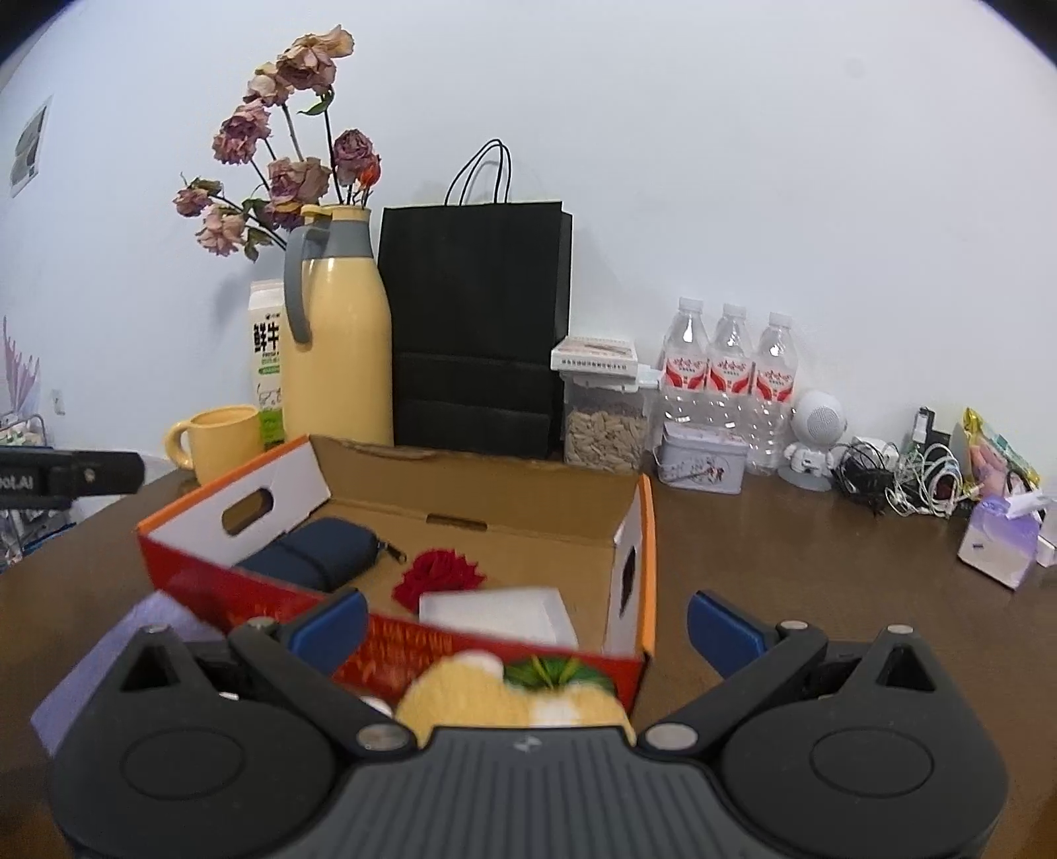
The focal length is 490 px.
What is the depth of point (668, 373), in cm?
61.7
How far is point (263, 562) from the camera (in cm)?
31.3
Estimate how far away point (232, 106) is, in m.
0.633
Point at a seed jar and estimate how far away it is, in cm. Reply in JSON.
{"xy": [605, 417], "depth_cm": 57.8}
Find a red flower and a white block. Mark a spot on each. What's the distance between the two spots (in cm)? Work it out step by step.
Red flower: at (440, 575), depth ≈ 32.1 cm
White block: at (496, 615), depth ≈ 26.7 cm
Gap across the image ≈ 4.3 cm
Depth gap = 32.1 − 26.7 = 5.4 cm
Distance = √(gap across the image² + depth gap²) = √(4.3² + 5.4²) = 6.9 cm
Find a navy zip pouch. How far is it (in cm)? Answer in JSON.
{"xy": [318, 552], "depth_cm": 33.6}
